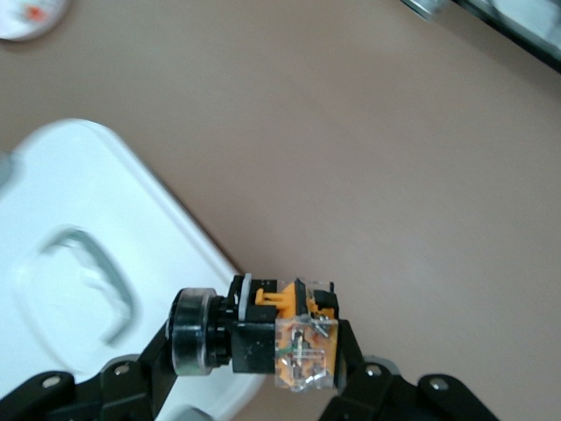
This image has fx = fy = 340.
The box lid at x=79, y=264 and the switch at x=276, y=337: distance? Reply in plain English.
26.5 cm
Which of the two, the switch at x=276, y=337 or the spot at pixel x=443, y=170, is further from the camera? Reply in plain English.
The spot at pixel x=443, y=170 is more distant.
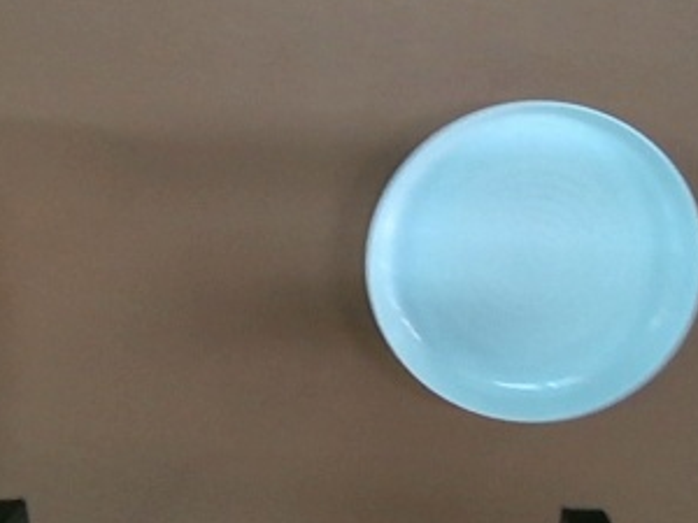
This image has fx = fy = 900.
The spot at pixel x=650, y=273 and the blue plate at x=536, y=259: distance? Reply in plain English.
6.4 cm
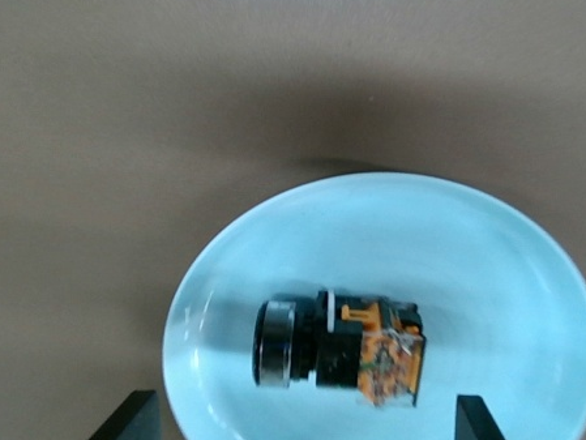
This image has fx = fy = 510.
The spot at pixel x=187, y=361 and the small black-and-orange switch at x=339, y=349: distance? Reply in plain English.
7.2 cm
